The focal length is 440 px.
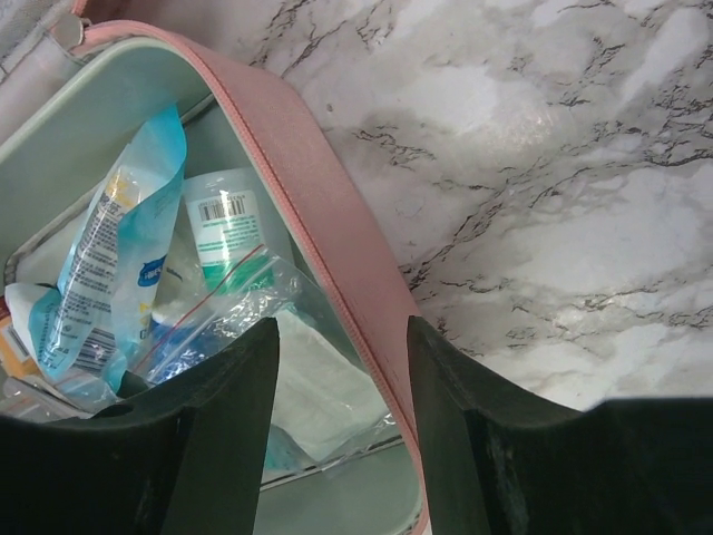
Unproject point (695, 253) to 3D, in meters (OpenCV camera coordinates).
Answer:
(0.150, -0.007, 0.193)

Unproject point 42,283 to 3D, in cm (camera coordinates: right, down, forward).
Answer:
(-21.5, 0.9, 29.4)

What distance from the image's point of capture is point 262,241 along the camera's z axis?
198 millimetres

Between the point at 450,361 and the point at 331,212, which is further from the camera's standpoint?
the point at 331,212

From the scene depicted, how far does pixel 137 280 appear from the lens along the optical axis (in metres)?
0.200

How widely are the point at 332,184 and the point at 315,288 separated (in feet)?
0.153

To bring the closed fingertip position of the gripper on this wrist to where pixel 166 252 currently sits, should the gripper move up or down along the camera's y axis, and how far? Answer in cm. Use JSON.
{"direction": "up", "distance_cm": 2.8}

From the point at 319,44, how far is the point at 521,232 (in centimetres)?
13.7

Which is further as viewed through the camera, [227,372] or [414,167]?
[414,167]

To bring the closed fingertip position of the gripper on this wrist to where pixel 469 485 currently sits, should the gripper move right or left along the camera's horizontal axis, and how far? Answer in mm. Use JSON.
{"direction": "right", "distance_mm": 22}

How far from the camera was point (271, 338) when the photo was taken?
0.134 m

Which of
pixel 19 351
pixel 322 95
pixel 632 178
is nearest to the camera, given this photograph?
pixel 632 178

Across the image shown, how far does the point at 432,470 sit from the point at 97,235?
0.192m

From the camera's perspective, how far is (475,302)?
0.732ft

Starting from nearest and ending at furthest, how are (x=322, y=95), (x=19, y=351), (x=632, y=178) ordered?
(x=632, y=178) → (x=322, y=95) → (x=19, y=351)

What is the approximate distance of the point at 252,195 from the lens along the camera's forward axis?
19.5 centimetres

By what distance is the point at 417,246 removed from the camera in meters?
0.225

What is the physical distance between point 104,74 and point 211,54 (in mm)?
44

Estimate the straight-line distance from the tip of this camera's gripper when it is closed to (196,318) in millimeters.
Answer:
93

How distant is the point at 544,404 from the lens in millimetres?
76

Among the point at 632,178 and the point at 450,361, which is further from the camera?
the point at 632,178

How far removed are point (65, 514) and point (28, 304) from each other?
0.244 meters

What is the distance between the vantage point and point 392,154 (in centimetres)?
21.9

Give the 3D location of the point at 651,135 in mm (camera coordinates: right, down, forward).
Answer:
(127, -59, 188)

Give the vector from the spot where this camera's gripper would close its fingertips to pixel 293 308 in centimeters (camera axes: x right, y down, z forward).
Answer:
(-2.3, -0.3, 4.2)

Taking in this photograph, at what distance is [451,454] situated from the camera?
2.96 inches
